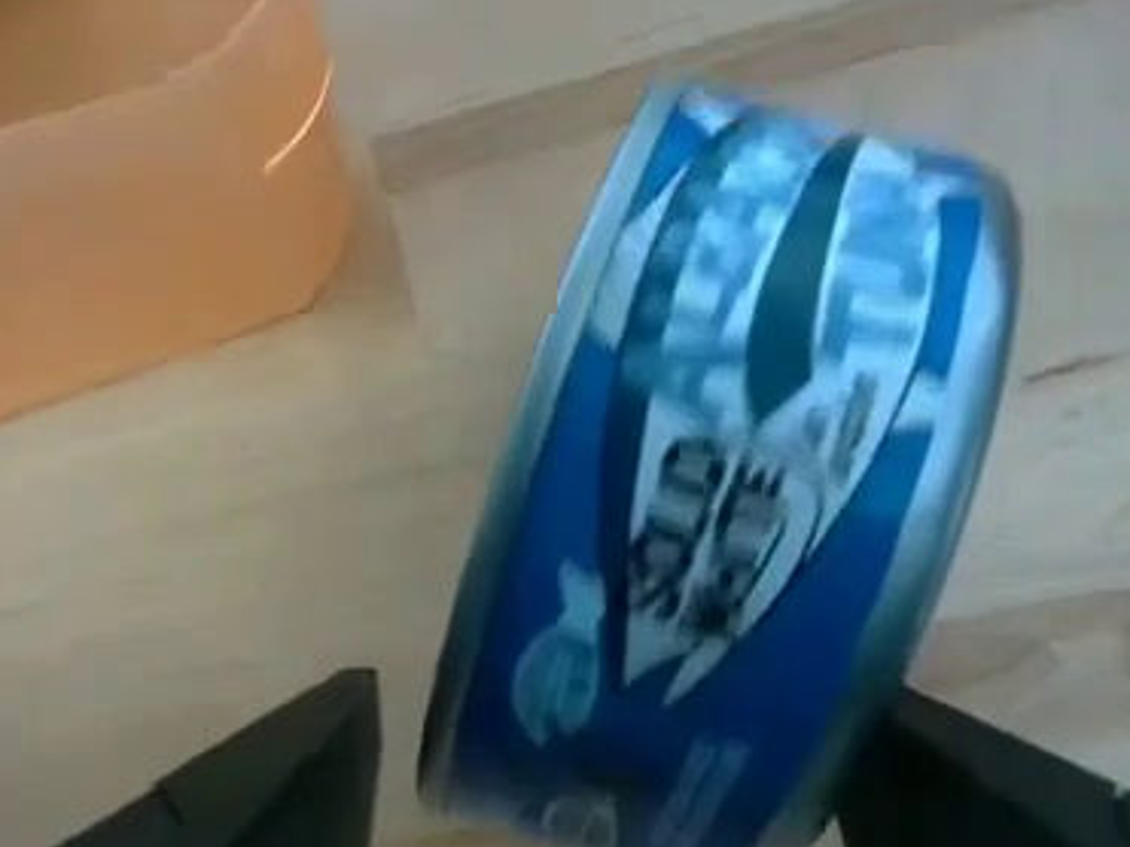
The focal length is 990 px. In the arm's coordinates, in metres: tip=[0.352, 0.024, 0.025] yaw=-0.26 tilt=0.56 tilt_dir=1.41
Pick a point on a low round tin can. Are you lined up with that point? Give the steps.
Low round tin can: at (729, 507)
Going straight down, the gripper lands at: (608, 702)
Offset right in the picture ≈ 0.009 m
Offset up in the picture ≈ 0.014 m
Picture right, in the arm's axes = (cos(yaw), sin(yaw)) = (cos(-0.26), sin(-0.26)) = (0.966, -0.257)
Picture up, in the arm's axes = (-sin(yaw), cos(yaw)) = (0.257, 0.966)
Move = offset right · picture right + offset up · picture up = 0.009 · (0.966, -0.257) + 0.014 · (0.257, 0.966) = (0.012, 0.011) m
New position = tip + move = (0.352, 0.024) + (0.012, 0.011) = (0.364, 0.035) m
Length of the move = √(0.012² + 0.011²) = 0.016 m
Lined up (within 0.02 m)? 0.016 < 0.02, so yes
